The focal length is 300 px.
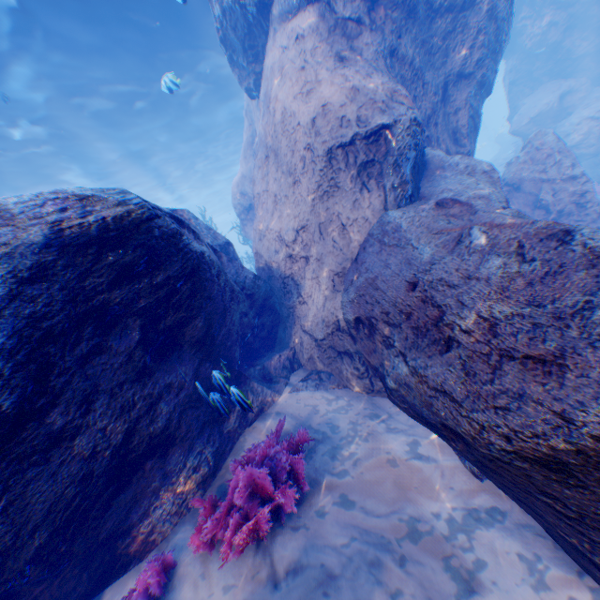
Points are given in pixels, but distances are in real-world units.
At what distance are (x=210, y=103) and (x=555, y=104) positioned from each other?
18645 mm

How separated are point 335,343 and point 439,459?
2335 millimetres

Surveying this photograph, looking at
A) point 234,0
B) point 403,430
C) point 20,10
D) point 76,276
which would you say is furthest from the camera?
point 20,10

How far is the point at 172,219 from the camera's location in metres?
3.90

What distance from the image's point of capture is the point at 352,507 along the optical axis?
343 centimetres

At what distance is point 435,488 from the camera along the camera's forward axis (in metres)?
3.60

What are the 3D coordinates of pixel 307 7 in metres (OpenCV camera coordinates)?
(0.15, -6.46, 6.61)

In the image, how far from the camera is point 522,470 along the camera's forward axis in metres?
2.41

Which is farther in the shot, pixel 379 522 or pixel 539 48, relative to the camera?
pixel 539 48

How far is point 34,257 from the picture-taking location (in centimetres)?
273

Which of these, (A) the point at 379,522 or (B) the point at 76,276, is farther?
(A) the point at 379,522

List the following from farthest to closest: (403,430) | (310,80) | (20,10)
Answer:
(20,10), (310,80), (403,430)

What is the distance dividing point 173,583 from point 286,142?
7069 millimetres

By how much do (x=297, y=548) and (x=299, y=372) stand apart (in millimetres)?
3229

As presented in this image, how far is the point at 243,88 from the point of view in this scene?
9.52 metres

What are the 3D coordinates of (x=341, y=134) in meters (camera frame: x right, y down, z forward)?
(0.76, -3.01, 5.46)

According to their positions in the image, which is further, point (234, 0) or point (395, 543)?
point (234, 0)

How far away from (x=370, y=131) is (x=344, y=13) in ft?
10.4

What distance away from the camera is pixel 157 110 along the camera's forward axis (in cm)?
1565

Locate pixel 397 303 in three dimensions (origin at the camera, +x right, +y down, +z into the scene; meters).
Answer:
(1.27, 0.04, 3.88)

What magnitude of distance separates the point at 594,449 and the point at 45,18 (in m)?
15.1

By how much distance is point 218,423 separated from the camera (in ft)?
14.9

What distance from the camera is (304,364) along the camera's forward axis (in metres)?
6.25
